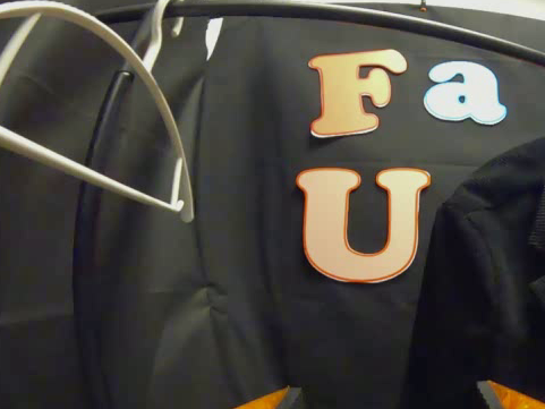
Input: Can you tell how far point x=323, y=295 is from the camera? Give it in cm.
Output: 88.7cm
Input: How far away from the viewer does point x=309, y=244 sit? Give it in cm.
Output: 90.9cm
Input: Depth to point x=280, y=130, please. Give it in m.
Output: 1.010m
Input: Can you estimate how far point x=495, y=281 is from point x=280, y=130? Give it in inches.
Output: 32.6in
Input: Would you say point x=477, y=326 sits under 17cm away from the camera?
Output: No
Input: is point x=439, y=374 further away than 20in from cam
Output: No
